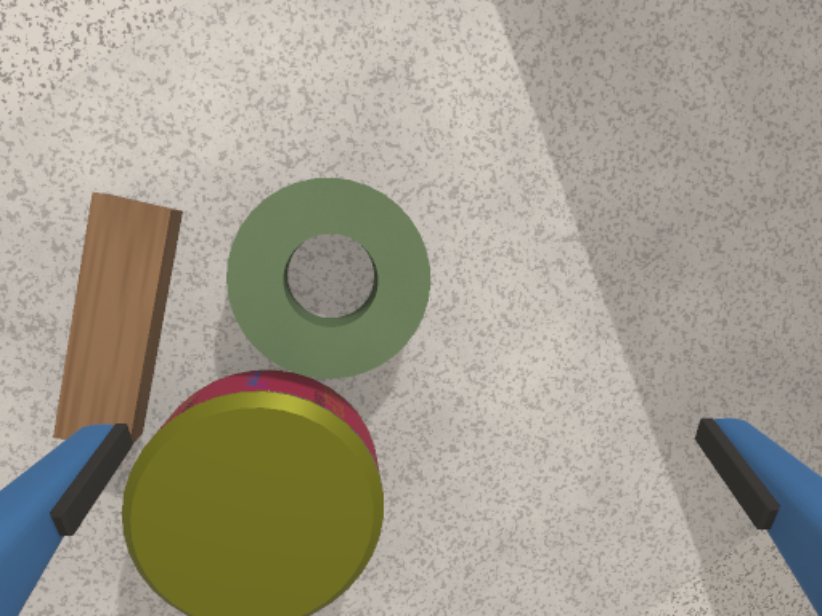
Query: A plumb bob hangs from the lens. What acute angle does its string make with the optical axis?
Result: 12°.
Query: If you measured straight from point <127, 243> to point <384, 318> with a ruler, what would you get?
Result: 8.8 centimetres.
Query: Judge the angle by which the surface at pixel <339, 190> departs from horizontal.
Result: 0°.
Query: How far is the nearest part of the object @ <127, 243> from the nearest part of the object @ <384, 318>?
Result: 2.1 centimetres.
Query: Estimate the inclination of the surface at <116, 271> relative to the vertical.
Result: 90°.
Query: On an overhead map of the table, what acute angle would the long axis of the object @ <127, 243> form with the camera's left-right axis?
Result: 77°.
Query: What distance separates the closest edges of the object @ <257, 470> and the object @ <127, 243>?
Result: 0.6 centimetres.
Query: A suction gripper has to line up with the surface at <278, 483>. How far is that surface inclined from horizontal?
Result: 0°.
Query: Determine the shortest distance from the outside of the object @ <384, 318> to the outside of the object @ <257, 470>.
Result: 0.4 centimetres.
